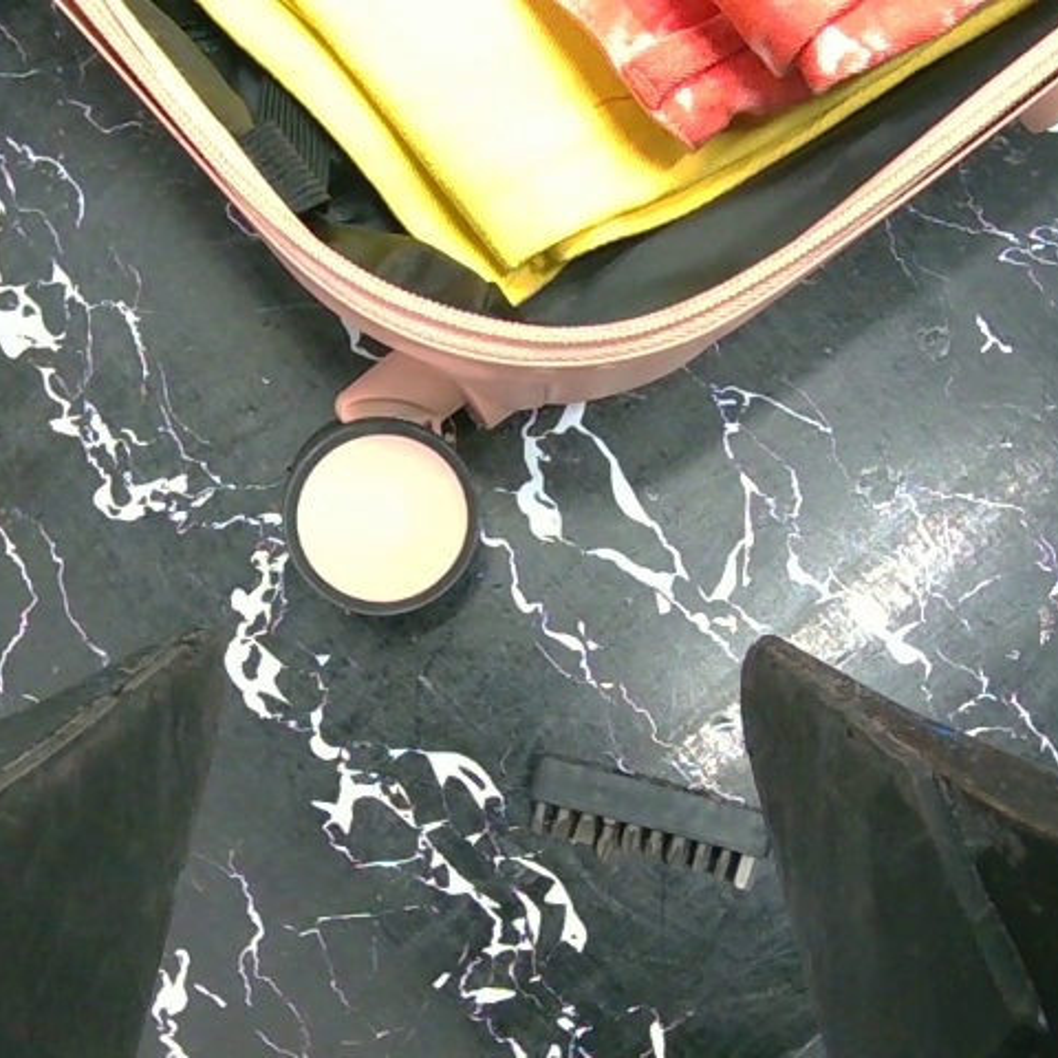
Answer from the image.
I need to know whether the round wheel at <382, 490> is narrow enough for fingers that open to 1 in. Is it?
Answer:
nope
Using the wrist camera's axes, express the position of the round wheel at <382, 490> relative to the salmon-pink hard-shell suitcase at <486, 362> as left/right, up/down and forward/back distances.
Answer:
left by 1.1 in, down by 1.0 in, forward by 2.2 in
